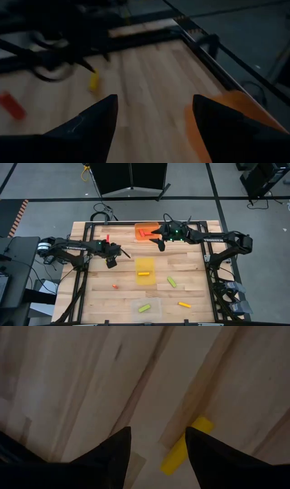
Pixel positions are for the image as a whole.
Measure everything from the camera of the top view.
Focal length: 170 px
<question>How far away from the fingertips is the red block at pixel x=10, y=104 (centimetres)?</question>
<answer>39</answer>
